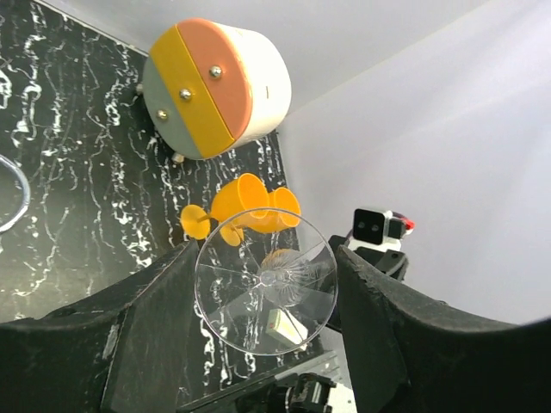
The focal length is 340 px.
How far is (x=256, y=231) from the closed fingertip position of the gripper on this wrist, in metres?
0.013

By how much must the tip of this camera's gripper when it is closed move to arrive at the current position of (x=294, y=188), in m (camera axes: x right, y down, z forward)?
(0.080, -0.084, 0.911)

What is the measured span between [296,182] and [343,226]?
0.709 ft

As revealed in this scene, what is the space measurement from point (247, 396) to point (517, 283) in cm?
59.3

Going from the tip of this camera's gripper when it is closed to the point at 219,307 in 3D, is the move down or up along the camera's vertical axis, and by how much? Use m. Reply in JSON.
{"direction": "down", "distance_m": 0.023}

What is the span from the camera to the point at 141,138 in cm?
65.7

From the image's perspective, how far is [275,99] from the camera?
0.633 m

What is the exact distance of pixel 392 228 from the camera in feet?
1.313

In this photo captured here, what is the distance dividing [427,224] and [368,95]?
400 millimetres

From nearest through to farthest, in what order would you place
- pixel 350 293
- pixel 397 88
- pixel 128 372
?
pixel 128 372
pixel 350 293
pixel 397 88

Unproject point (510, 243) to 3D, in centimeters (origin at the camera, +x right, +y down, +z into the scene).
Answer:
(50.8, 7.3, 70.0)

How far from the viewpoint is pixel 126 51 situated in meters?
0.699

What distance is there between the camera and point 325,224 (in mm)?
985

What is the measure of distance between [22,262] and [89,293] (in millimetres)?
96

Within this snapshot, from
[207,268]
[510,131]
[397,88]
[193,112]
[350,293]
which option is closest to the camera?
[350,293]

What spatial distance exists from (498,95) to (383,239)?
0.593 meters

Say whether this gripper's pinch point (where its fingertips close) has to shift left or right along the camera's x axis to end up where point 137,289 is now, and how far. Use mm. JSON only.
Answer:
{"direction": "left", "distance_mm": 34}

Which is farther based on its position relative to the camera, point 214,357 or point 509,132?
point 509,132

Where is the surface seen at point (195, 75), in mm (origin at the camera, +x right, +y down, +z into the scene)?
(-128, -230, 580)

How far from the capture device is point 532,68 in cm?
70.9

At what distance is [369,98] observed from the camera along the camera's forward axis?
95.3 centimetres

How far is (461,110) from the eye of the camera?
798 millimetres

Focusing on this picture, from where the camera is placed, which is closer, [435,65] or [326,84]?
[435,65]

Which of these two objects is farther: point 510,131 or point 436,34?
point 436,34

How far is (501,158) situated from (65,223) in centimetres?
85.5

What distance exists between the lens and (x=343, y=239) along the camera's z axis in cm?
40.0

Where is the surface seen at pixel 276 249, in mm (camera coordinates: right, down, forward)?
(3, 17, 144)
